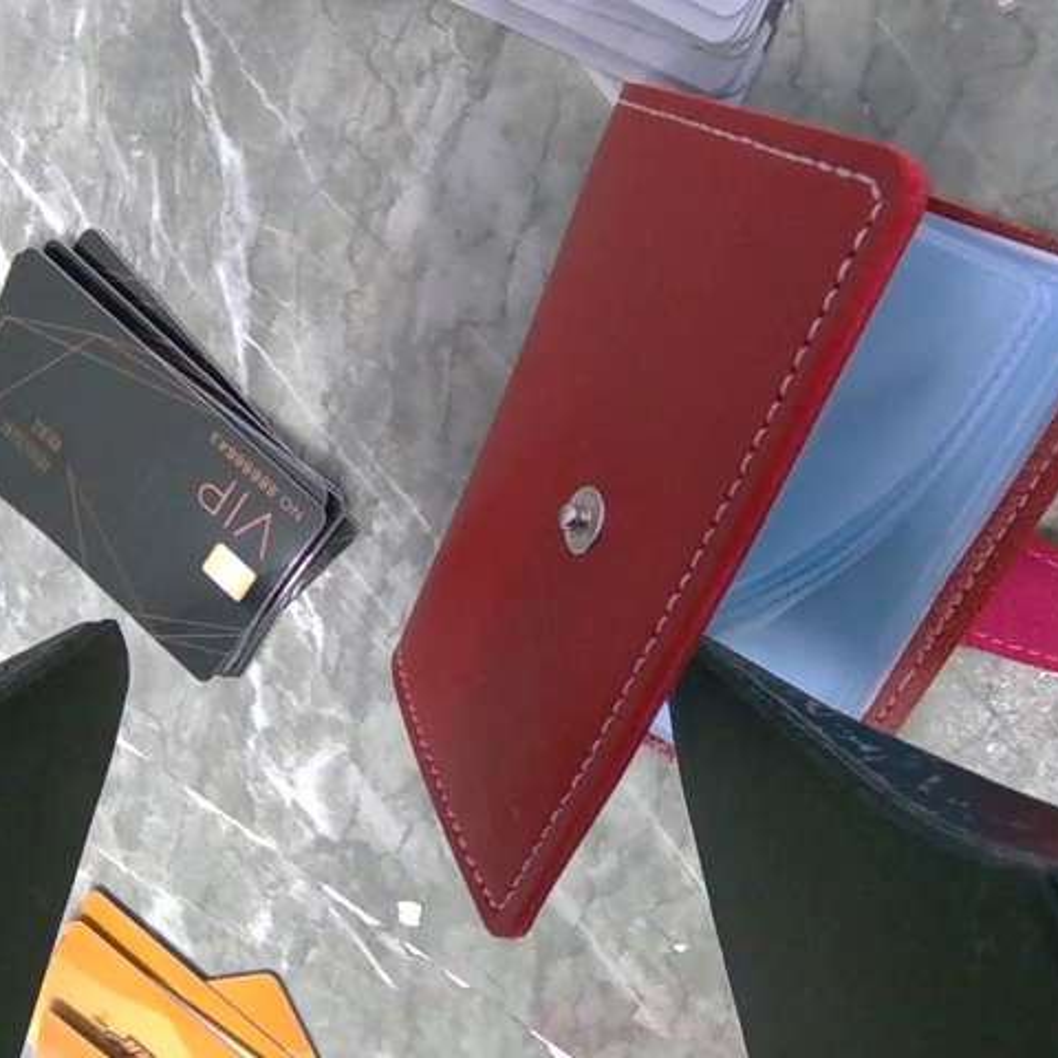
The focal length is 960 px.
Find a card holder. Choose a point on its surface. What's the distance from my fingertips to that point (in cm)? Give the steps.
Where the fingertips would meet: pixel (392, 646), depth ≈ 14.9 cm
Card holder: pixel (768, 270), depth ≈ 10.2 cm
Ahead = object depth - fingertip depth = 10.2 - 14.9 = -4.7 cm
Right of the fingertips ≈ 4.2 cm
Down from the fingertips ≈ -4.6 cm
Straight-line distance = √(ahead² + right² + down²) = √((-4.7)² + 4.2² + (-4.6)²) = 7.8 cm
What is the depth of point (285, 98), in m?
0.17
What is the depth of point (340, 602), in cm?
20.0
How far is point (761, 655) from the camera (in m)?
0.16
